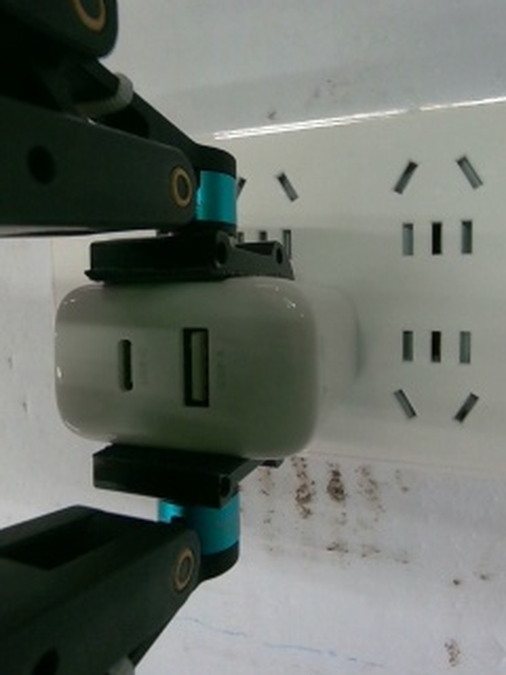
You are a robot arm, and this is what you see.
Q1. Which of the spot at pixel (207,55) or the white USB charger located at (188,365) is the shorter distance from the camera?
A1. The white USB charger located at (188,365).

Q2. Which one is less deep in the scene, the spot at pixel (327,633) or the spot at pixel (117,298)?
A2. The spot at pixel (117,298).

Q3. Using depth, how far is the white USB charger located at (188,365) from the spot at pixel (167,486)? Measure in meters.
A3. Roughly 0.022 m.

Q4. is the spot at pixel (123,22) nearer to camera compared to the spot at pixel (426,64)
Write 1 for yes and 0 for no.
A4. 0

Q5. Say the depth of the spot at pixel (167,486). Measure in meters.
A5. Roughly 0.085 m.

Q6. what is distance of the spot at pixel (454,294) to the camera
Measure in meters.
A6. Roughly 0.104 m.

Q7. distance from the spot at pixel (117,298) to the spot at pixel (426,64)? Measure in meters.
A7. Roughly 0.108 m.

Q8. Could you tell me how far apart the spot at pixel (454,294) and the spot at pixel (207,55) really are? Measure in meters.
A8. Roughly 0.111 m.

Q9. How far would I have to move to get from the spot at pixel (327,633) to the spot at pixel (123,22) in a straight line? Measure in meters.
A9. Roughly 0.224 m.

